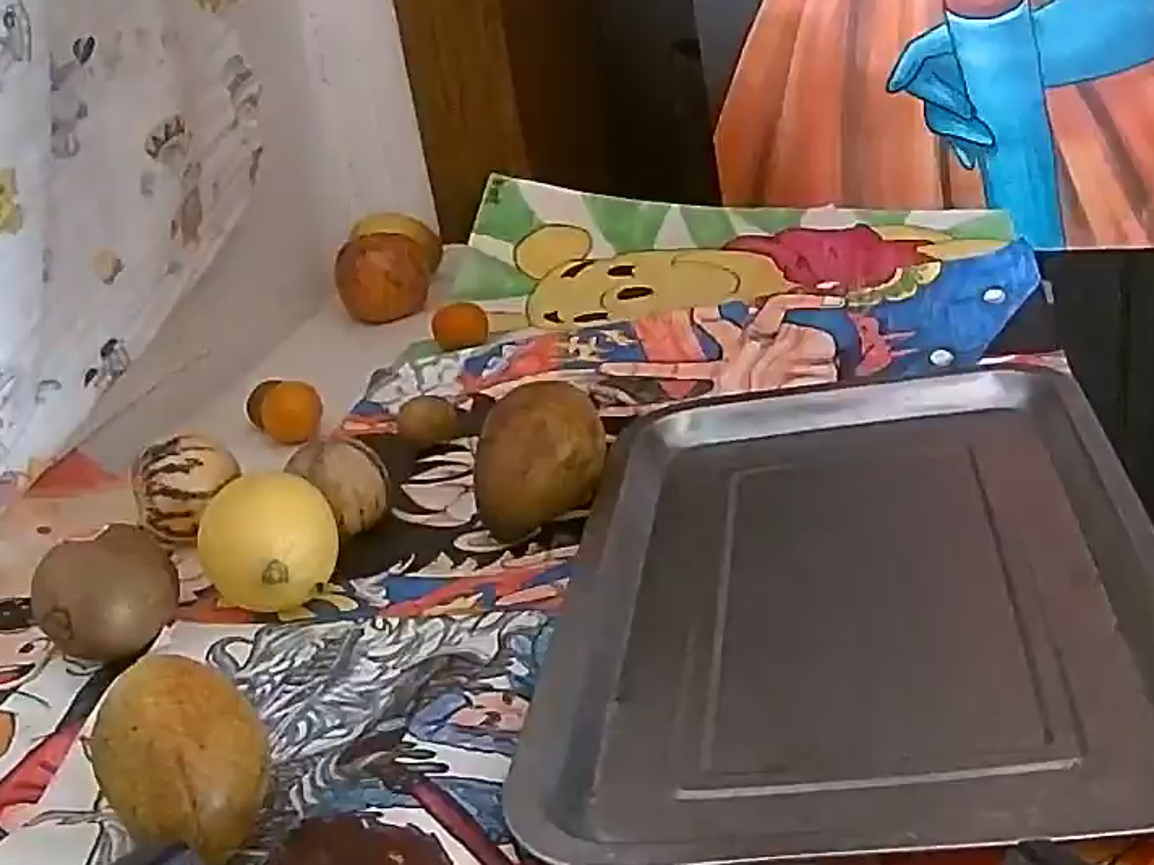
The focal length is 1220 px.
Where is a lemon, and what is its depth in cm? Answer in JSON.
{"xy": [266, 541], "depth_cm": 44.6}
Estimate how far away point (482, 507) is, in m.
0.489
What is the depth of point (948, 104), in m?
0.957
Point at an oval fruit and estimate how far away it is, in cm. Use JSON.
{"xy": [177, 755], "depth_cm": 32.2}
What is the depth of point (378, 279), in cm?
76.8
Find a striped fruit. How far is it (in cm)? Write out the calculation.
Location: (344, 480)
Opposite edges: (316, 441), (380, 523)
Apparent size = sqrt((380 - 316)**2 + (523 - 441)**2) = 104 px
Real size ~ 4.4 cm
Distance = focal length * real size / apparent size = 1220 * 4.4 / 104 = 51.6 cm
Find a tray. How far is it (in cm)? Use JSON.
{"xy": [887, 650], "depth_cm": 38.3}
